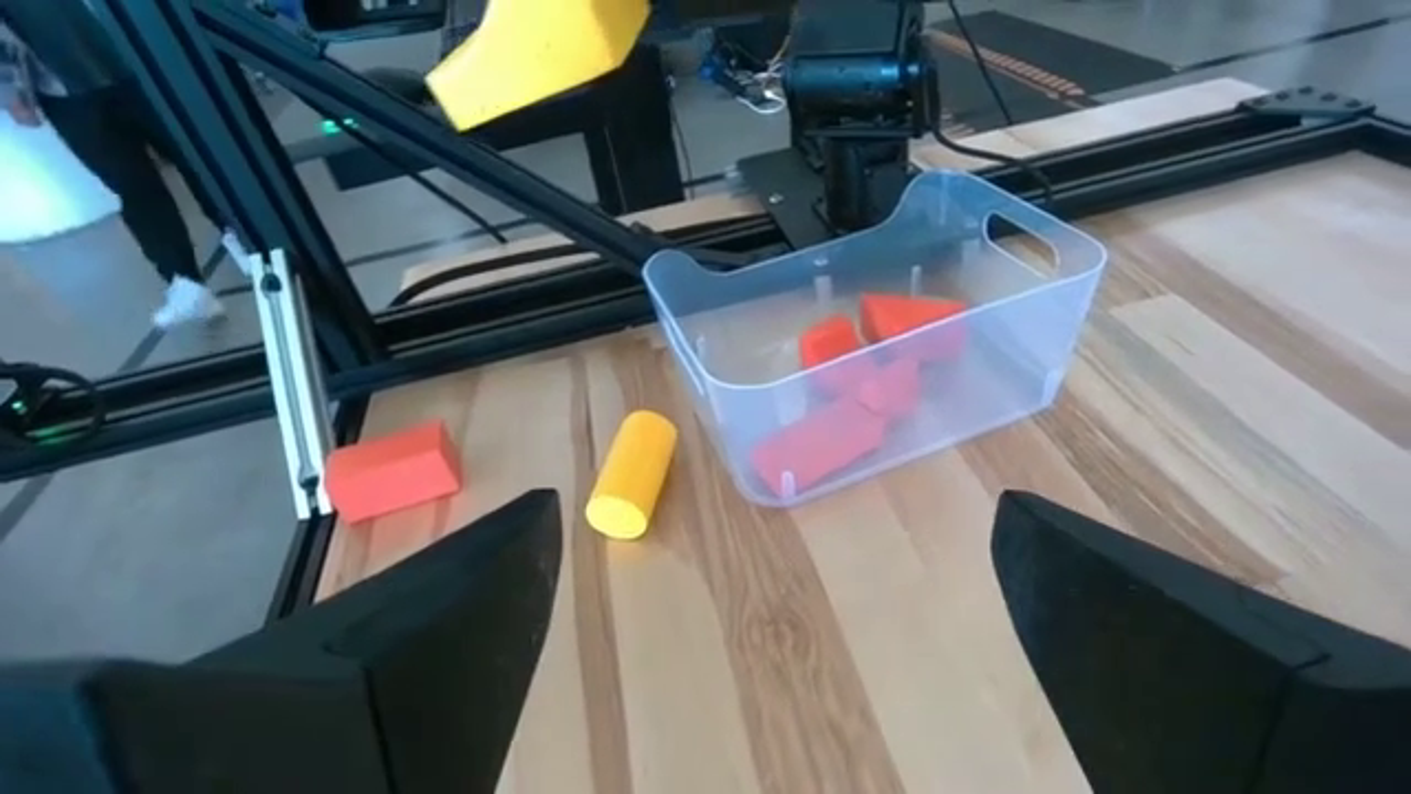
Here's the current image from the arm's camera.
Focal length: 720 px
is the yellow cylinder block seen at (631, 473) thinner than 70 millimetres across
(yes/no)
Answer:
Yes
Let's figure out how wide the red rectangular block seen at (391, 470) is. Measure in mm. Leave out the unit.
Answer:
39
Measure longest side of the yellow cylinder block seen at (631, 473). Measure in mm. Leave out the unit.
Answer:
68
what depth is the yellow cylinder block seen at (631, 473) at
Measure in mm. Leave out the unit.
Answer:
341
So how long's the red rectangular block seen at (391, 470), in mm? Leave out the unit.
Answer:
69
